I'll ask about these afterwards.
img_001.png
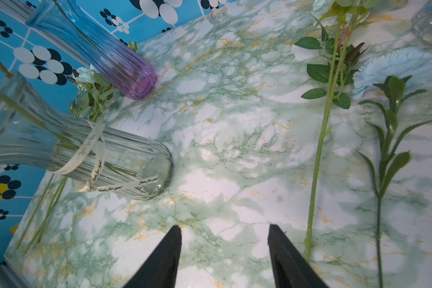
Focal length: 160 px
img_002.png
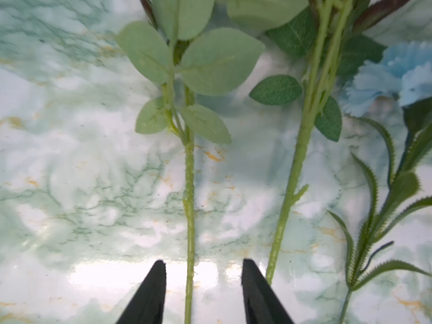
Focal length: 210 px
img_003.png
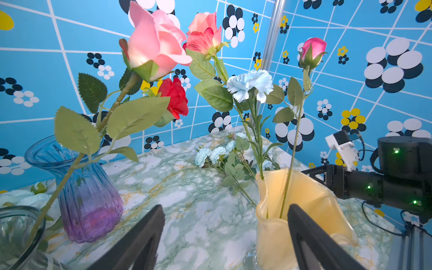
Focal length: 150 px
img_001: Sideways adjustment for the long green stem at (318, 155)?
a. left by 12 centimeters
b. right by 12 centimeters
b.

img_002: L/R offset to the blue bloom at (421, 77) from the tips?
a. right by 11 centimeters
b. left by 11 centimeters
a.

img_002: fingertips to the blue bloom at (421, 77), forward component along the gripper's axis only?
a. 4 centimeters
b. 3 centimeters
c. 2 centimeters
a.

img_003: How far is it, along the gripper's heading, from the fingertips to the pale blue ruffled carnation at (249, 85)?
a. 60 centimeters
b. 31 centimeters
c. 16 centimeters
c.

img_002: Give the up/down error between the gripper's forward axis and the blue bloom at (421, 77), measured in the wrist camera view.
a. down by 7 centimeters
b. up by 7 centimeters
b.

